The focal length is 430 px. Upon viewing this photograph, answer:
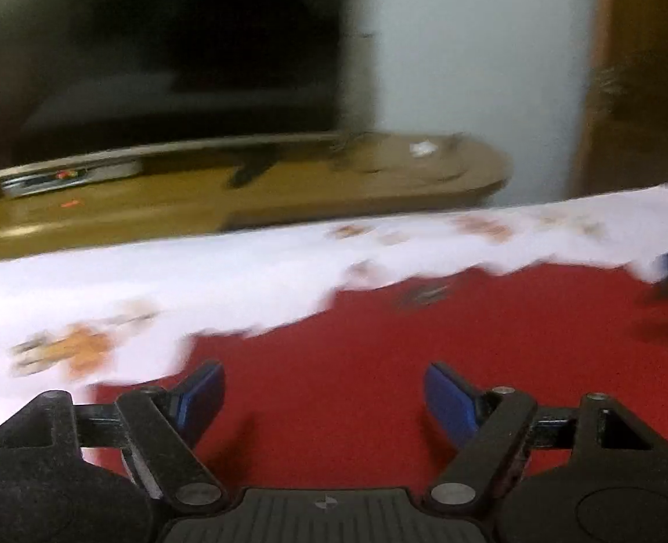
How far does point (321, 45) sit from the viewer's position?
0.740 meters

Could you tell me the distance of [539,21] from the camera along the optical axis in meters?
1.113

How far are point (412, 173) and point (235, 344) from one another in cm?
67.4

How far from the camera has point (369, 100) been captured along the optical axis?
110.6 cm

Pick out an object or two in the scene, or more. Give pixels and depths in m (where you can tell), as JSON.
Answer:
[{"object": "low wooden TV bench", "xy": [210, 206], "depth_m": 0.674}, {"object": "red garment", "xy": [443, 357]}, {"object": "wooden door", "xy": [657, 55], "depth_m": 1.136}, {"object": "small label", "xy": [422, 294], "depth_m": 0.329}, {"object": "large dark television", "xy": [94, 26], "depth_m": 0.584}]

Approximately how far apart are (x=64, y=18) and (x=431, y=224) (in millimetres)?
692

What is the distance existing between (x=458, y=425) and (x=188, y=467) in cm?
8.3

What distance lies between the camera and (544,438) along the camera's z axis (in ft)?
0.314

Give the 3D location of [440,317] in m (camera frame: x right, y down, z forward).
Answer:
(0.075, 0.032, 0.303)

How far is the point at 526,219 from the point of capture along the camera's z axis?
488mm

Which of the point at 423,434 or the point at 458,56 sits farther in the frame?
the point at 458,56

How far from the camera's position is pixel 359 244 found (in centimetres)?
40.4

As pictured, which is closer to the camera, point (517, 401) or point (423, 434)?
point (517, 401)

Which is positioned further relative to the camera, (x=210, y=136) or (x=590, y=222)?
(x=210, y=136)

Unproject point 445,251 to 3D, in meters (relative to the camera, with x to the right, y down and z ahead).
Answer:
(0.105, -0.018, 0.403)

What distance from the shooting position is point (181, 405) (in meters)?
0.113

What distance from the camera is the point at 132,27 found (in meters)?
0.611

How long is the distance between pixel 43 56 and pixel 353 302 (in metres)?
0.707
